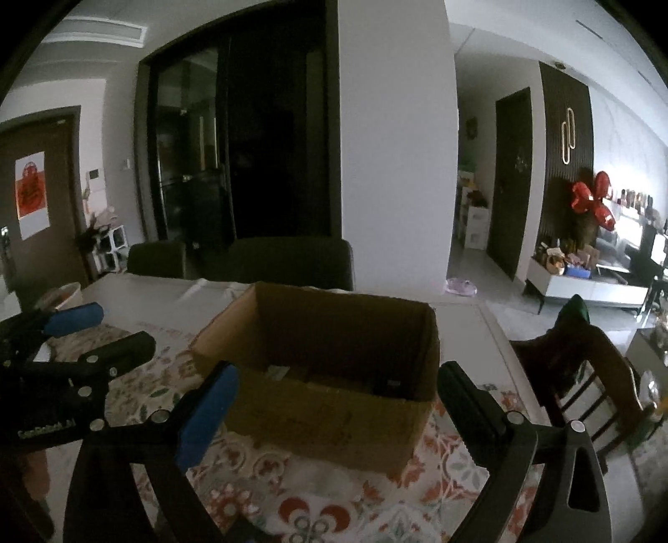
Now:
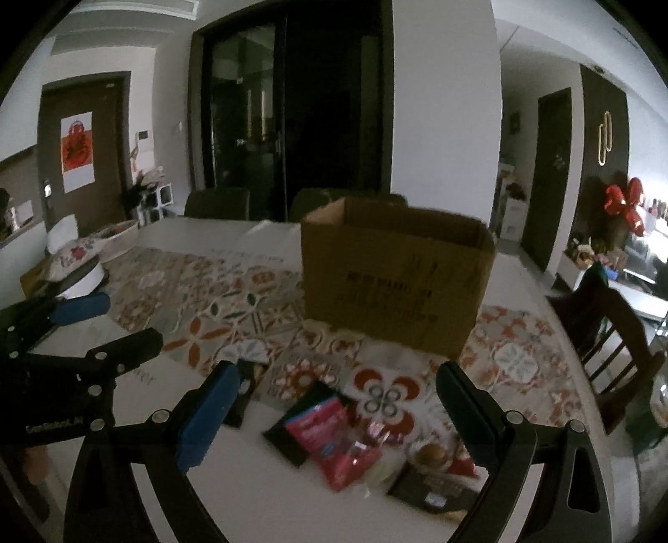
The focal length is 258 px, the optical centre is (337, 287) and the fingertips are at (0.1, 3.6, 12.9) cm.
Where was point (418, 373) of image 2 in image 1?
[350, 499]
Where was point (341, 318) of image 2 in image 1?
[263, 434]
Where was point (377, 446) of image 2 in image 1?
out of view
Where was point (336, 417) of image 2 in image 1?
out of view
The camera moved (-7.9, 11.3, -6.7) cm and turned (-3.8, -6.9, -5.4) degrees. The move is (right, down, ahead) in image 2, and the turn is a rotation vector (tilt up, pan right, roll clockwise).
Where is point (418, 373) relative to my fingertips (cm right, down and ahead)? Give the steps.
Same point in image 1: (350, 499)
Lens distortion: too large to triangulate
Estimated depth ~ 29.0 cm
Right of the camera ~ 9.8 cm
Down from the camera ~ 10.3 cm
From the fingertips = (right, down, depth) - fingertips = (9.8, 10.3, 29.0) - (0.1, 3.6, 12.9) = (9.7, 6.7, 16.1) cm
Is that point where the fingertips would close? no
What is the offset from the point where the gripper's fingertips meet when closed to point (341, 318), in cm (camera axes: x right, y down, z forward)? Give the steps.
Same point in image 1: (263, 434)
Lens distortion: too large to triangulate
Estimated depth ~ 35.2 cm
Right of the camera = (x - centre x) * depth / focal length = (341 - 337) * 35.2 / 258 = 0.5 cm
Down from the camera = (y - centre y) * depth / focal length = (318 - 287) * 35.2 / 258 = 4.2 cm
From the fingertips = (right, down, depth) - fingertips = (0.5, 4.2, 35.2) - (0.1, 3.6, 12.9) = (0.4, 0.6, 22.3) cm
Is that point where the fingertips would close? no
